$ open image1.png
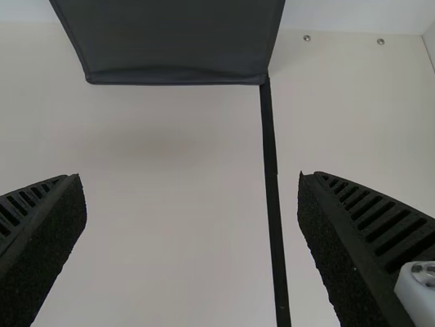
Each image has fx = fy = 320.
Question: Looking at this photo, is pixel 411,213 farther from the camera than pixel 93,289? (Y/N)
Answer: N

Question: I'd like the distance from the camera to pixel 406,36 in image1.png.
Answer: About 604 mm

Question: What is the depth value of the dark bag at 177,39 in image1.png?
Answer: About 439 mm

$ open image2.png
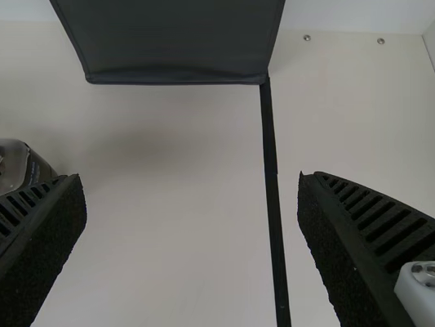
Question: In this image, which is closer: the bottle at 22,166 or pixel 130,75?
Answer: The bottle at 22,166

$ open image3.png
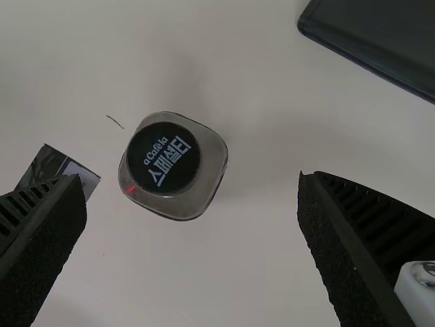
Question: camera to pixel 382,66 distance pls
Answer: About 329 mm

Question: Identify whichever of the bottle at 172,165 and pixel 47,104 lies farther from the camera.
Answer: Pixel 47,104

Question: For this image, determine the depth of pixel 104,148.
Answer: About 329 mm

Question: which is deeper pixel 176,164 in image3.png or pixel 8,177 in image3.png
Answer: Pixel 8,177 in image3.png

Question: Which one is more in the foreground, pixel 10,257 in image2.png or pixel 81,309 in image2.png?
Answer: Pixel 10,257 in image2.png

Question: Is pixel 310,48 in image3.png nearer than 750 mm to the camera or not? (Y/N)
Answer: Y

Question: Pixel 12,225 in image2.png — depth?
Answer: About 84 mm

